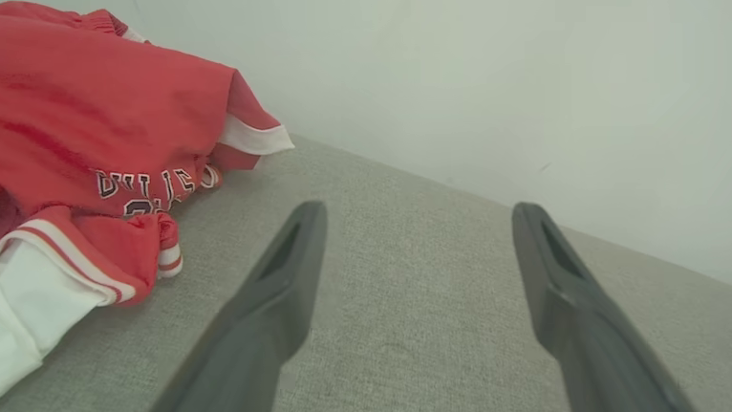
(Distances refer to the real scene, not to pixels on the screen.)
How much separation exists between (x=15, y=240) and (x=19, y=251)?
0.012 m

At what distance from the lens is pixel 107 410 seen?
204 mm

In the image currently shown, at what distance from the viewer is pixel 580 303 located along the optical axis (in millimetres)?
75

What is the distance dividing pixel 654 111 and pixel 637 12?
0.450ft

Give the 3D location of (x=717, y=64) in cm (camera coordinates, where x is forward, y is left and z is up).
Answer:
(57.6, -46.8, 18.9)

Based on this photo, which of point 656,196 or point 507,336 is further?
point 656,196

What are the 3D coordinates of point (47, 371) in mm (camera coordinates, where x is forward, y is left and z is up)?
(211, 137, -72)

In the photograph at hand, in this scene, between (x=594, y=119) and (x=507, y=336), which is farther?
(x=594, y=119)

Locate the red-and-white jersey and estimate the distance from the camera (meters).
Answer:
(48, 115), 0.251 meters

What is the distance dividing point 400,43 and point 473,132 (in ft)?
0.519

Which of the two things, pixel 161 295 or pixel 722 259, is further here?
pixel 722 259

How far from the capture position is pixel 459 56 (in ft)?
1.986

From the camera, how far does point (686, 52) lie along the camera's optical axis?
573 mm

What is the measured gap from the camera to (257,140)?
0.314 metres

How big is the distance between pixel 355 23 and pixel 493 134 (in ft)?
0.789

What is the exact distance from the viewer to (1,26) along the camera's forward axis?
0.257 meters

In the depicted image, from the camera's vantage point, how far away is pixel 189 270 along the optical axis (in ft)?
0.908

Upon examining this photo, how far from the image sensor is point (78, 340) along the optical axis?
0.225m
